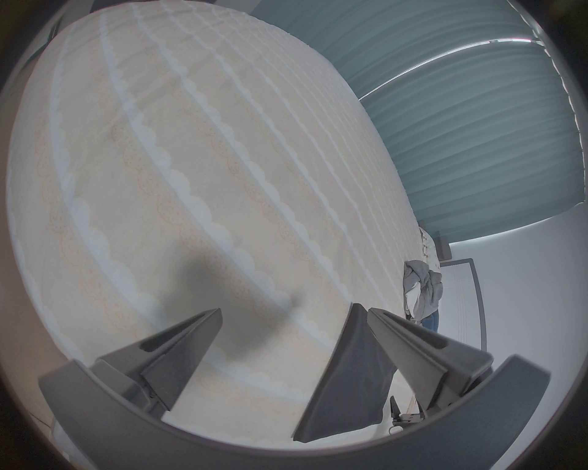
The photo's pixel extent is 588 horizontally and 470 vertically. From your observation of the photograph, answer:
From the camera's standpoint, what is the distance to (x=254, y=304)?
13.1 cm

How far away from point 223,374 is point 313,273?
13.9 cm

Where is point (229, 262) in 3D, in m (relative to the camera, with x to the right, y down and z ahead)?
(-0.053, 0.023, 0.125)

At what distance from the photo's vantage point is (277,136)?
0.647 ft

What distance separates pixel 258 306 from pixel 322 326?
9.7 centimetres

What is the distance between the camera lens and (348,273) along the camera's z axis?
23.9cm

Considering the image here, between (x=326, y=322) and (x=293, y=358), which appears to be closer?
(x=293, y=358)

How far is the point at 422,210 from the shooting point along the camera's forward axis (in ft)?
4.40

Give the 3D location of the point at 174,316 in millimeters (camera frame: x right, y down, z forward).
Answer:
(-84, 57, 87)

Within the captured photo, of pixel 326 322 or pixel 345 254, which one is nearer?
pixel 326 322

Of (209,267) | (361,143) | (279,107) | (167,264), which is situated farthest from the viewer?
(361,143)

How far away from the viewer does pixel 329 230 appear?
227 millimetres

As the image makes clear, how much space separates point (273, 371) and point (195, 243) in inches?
5.46

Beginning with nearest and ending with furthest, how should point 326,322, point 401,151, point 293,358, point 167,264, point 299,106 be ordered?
point 167,264, point 293,358, point 326,322, point 299,106, point 401,151

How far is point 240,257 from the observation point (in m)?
0.13

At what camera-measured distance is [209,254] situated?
0.12 m

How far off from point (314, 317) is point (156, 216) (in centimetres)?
18.7

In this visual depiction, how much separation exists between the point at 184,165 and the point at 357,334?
299 millimetres

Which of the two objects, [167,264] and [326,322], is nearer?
[167,264]

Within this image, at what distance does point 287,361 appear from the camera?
0.449 feet

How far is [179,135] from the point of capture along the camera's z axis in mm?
111

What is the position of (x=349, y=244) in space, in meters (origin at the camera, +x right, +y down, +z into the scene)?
(0.092, 0.016, 0.257)

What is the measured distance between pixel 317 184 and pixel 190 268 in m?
0.20
